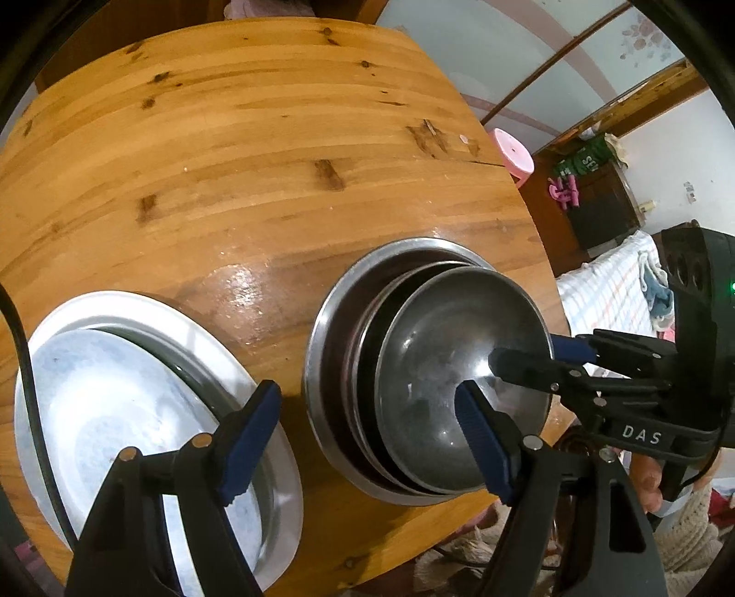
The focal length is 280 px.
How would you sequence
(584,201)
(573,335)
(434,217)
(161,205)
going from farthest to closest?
(584,201)
(573,335)
(434,217)
(161,205)

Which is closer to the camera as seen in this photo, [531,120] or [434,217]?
[434,217]

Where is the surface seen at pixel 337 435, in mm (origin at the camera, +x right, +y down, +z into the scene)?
(-13, 55, 116)

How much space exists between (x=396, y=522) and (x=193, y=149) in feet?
1.05

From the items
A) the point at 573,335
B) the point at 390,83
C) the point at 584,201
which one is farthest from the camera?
the point at 584,201

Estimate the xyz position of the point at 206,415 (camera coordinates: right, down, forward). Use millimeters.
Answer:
(-75, 49, 112)

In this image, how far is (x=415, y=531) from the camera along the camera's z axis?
0.17 metres

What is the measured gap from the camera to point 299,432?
6.18 inches

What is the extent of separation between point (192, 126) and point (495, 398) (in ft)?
0.99

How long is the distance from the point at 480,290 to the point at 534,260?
0.604 ft

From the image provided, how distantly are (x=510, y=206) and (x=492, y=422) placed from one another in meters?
0.27

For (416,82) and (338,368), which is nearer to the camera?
(338,368)

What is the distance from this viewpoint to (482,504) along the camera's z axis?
7.63 inches

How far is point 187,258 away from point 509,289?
7.46 inches

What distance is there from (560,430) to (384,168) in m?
0.33

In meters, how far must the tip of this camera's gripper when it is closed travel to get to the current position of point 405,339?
0.03

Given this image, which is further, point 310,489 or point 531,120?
point 531,120

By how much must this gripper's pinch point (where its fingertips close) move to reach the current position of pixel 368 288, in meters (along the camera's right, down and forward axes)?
(0.001, -0.045, 0.002)

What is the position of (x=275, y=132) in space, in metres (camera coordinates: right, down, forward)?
(-0.072, -0.143, 0.185)

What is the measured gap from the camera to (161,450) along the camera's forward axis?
115 mm

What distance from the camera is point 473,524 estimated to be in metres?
0.20

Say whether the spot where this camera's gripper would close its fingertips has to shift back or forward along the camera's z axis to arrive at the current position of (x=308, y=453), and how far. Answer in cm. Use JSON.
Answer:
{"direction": "forward", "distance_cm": 2.6}

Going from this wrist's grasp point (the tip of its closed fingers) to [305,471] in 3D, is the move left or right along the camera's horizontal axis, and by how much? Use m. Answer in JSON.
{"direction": "left", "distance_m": 0.037}

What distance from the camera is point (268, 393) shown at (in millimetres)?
103

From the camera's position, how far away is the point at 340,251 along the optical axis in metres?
0.19

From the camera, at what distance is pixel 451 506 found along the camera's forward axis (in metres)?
0.18

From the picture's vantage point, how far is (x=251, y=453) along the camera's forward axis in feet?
0.27
